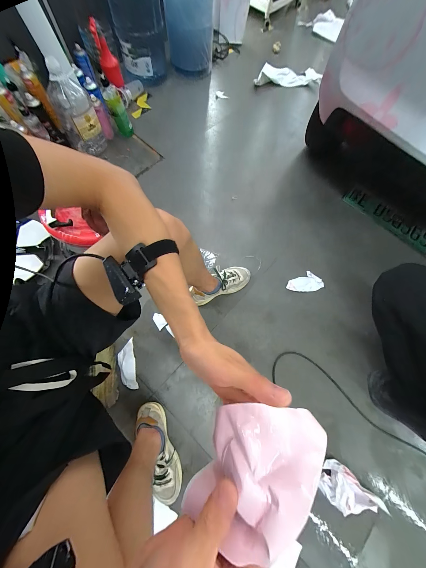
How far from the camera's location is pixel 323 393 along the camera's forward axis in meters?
0.74

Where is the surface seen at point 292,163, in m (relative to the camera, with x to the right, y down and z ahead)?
(0.432, -0.654, 1.089)

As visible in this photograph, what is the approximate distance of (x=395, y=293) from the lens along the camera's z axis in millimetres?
561

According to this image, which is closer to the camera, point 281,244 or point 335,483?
point 335,483

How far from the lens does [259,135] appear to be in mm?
1106

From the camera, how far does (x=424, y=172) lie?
0.84 m

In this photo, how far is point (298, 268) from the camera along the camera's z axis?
0.89m

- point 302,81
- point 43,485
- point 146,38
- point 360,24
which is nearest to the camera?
point 43,485

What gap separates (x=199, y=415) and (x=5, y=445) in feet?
1.68

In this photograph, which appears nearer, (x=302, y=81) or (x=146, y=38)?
(x=146, y=38)

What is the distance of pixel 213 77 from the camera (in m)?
1.26

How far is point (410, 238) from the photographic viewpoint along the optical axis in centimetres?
99.2

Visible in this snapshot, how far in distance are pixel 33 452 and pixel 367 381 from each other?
0.98 meters

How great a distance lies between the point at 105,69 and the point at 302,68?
58.76 inches

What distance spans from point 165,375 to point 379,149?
1.27m

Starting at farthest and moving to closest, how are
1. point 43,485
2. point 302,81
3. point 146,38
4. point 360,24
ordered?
1. point 302,81
2. point 146,38
3. point 360,24
4. point 43,485

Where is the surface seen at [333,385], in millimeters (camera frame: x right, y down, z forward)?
(454, 381, 753)

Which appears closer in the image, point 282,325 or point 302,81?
point 282,325

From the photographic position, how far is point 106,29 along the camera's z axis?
1044mm

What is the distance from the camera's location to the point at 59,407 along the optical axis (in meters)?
0.40

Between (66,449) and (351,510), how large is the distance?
0.79 meters

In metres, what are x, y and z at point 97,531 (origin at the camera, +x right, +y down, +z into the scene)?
(-0.178, 0.384, 0.310)

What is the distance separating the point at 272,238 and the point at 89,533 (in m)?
0.98
